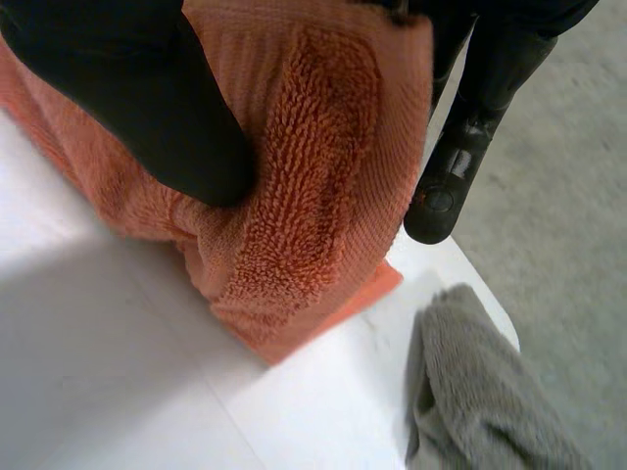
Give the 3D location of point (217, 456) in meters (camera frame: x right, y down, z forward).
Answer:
(-0.042, 0.103, 0.174)

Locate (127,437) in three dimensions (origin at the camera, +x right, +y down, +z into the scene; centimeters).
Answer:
(-7.3, 8.2, 15.3)

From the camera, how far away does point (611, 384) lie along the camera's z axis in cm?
61.4

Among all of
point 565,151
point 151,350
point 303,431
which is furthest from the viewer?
point 565,151

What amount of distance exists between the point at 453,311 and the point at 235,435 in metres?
0.230

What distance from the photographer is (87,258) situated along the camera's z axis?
0.591ft

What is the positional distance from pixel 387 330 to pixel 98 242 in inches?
9.39

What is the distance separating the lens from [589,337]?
609mm

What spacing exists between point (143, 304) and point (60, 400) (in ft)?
0.178

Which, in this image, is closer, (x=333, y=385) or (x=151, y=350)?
(x=151, y=350)

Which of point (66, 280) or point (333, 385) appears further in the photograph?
point (333, 385)

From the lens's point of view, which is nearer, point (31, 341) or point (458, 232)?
point (31, 341)

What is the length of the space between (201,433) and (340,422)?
9.8cm

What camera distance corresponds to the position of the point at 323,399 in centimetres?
24.0

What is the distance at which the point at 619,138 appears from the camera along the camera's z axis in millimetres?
522

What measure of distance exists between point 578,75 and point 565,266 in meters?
0.279

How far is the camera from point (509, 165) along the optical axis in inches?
23.24

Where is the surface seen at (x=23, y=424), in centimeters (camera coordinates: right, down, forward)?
(-10.0, 6.7, 13.3)

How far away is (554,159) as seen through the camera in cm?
56.1

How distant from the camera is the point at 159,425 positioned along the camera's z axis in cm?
16.4

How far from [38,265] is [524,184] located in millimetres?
621

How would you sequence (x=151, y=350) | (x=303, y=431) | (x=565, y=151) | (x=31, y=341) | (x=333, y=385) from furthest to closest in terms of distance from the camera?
(x=565, y=151) > (x=333, y=385) > (x=303, y=431) > (x=151, y=350) > (x=31, y=341)

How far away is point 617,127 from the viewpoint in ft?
1.704
